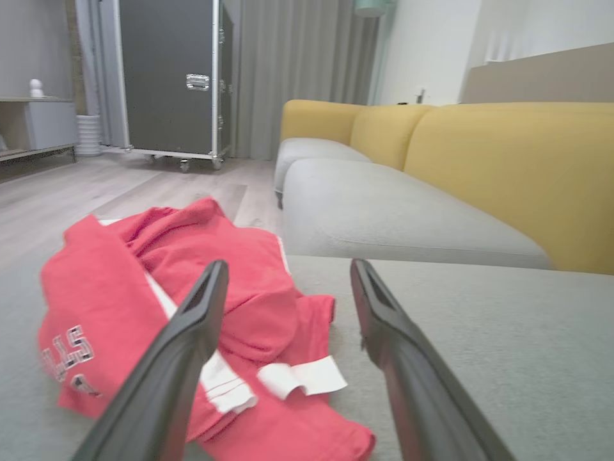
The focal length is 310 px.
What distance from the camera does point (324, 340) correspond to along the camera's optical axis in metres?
0.253

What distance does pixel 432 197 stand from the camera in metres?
0.968

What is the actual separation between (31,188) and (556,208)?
2.431 meters

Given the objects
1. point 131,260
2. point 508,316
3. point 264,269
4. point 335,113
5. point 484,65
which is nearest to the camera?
point 131,260

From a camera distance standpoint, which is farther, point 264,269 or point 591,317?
point 591,317

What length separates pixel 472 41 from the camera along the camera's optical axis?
1.702 meters

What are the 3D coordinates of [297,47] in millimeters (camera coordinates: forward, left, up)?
(3242, 97, 1867)

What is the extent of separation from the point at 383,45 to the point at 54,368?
3.602 meters

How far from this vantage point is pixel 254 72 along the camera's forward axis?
327.0 centimetres

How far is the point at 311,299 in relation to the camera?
0.923 feet

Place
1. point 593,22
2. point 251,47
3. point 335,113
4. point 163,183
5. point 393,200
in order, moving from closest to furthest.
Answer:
point 393,200 < point 593,22 < point 163,183 < point 335,113 < point 251,47

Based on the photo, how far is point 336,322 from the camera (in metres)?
0.300

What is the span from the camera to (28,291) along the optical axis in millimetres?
292

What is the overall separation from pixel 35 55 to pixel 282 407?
10.806 ft

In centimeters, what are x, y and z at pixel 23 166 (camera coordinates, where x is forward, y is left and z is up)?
(215.1, 209.4, 48.2)

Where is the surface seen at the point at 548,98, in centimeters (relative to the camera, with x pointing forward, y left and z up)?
(122.8, -91.4, 49.9)

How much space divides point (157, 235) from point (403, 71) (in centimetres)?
281.3

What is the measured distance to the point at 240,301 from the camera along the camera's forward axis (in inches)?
8.33

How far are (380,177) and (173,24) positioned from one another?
195.8cm

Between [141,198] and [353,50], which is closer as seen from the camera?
[141,198]

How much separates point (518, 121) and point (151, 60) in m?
2.303

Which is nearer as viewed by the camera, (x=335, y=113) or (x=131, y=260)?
(x=131, y=260)

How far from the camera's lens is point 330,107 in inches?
106.94
